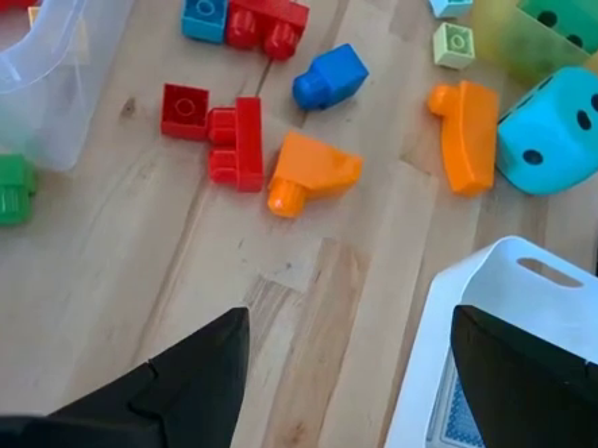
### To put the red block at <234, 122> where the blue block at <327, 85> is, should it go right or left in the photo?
Right

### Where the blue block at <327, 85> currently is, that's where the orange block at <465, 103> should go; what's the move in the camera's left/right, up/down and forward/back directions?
Left 12.2 cm, then up 0.1 cm, then back 3.7 cm

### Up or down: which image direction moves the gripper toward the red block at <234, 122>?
Up

